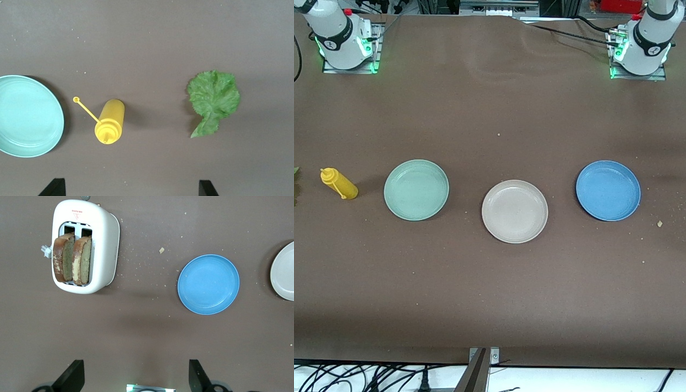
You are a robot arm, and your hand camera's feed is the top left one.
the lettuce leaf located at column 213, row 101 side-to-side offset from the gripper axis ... 6.3 inches to the right
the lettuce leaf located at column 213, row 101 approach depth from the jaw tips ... 14.0 inches
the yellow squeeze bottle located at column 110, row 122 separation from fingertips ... 9.4 inches
